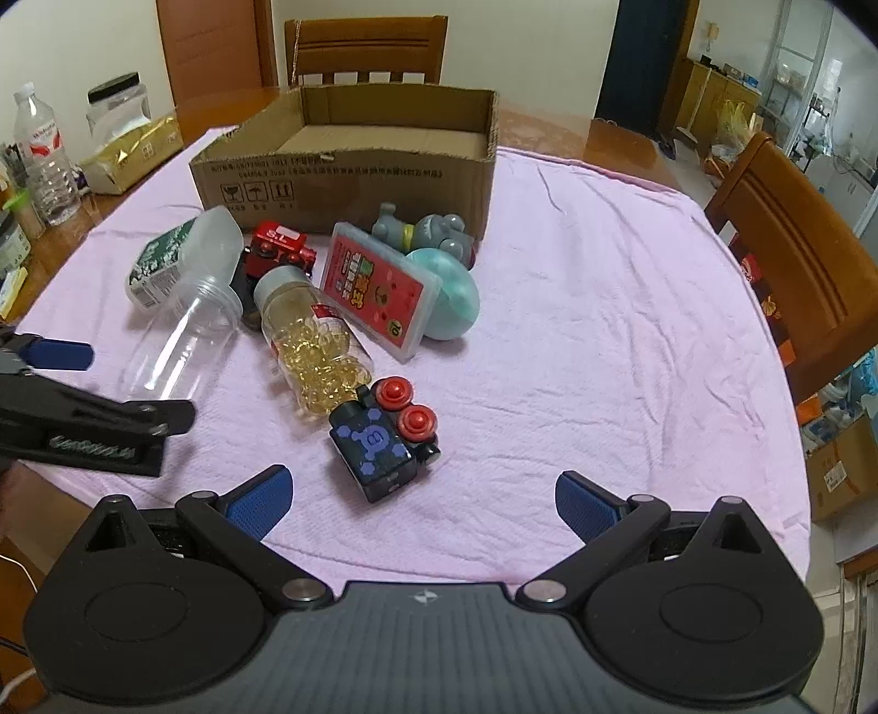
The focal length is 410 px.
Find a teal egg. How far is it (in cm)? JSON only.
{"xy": [449, 291], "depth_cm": 23.5}
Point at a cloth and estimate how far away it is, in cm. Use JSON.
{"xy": [602, 328], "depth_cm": 27.7}
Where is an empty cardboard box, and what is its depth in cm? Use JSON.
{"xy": [350, 163], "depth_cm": 26.5}
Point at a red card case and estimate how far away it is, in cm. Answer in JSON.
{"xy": [378, 285], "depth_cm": 24.4}
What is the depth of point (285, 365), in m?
0.22
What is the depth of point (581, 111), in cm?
170.2
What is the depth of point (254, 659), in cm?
3.9
